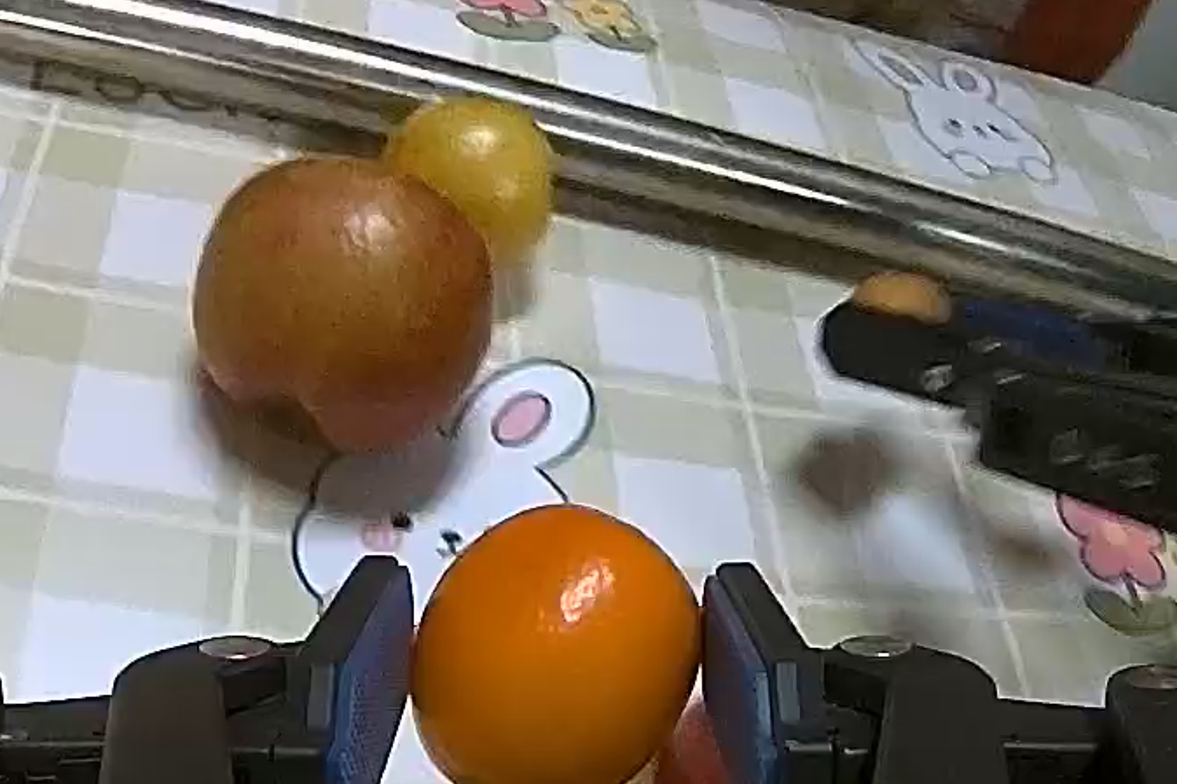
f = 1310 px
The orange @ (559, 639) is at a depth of 13.3 cm.
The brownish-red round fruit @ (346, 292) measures 6.3 cm across.
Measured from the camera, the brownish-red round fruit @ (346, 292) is 26.0 cm away.
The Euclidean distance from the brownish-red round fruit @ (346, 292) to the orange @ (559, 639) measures 13.8 cm.
